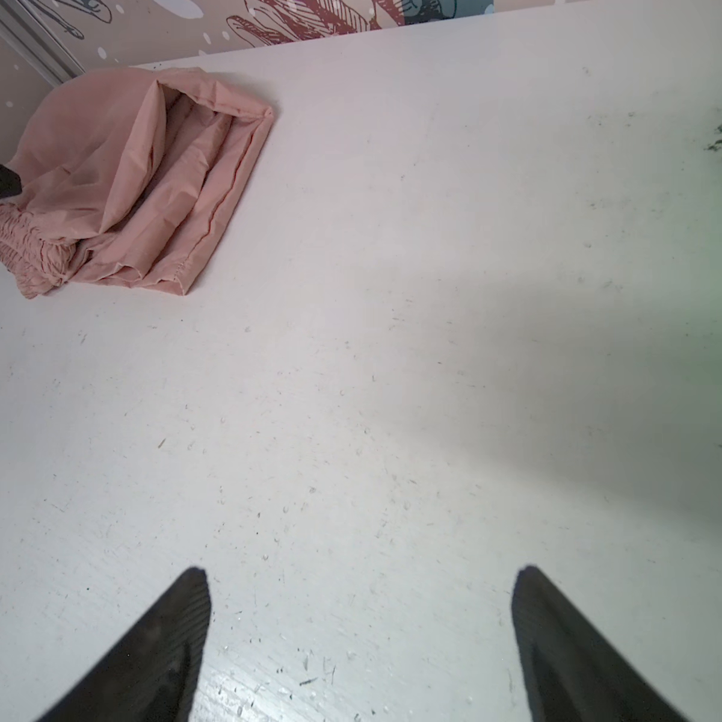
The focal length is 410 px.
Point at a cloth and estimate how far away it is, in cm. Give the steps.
Pixel: (141, 146)
Edge pixels: (59, 285), (195, 68)
Apparent size = sqrt((195 - 59)^2 + (285 - 68)^2) = 256 px
Actual size ≈ 25.5 cm
Distance = focal length * actual size / apparent size = 410 * 25.5 / 256 = 40.8 cm
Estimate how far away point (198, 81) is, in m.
0.405
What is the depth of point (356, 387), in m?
0.278
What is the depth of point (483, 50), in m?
0.348
